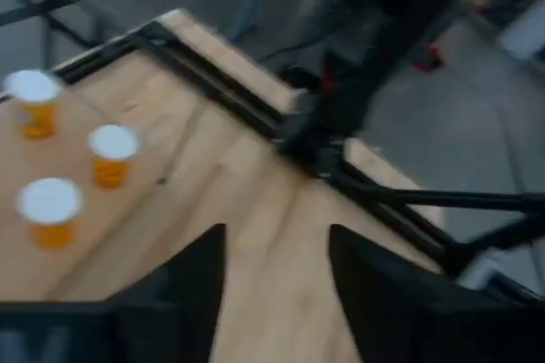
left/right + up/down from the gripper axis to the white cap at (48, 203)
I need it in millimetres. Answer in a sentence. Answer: The in-plane displacement from the gripper axis to the white cap at (48, 203) amounts to 185 millimetres to the left and 55 millimetres down.
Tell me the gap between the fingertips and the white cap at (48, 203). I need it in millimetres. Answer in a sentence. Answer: From the end effector fingertips to the white cap at (48, 203) it is 250 millimetres.
